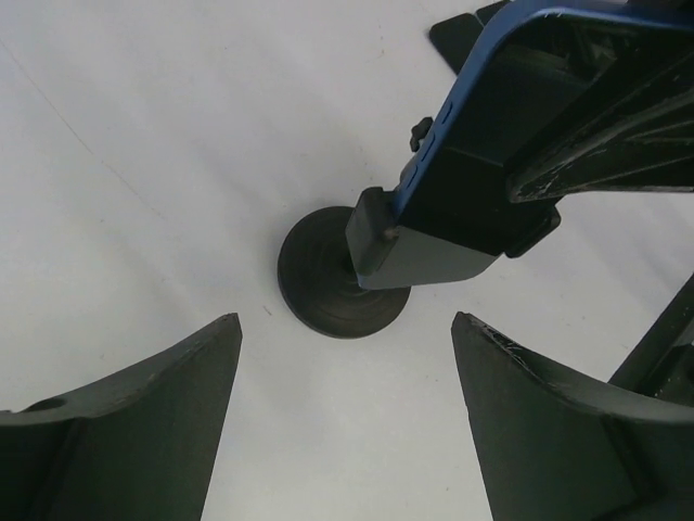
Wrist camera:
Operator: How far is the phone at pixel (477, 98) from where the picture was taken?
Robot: 13.5 cm
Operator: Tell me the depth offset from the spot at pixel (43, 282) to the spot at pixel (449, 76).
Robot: 16.9 cm
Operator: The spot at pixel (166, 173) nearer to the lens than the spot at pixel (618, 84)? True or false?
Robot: false
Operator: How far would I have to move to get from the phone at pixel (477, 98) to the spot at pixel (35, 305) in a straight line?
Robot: 31.3 cm
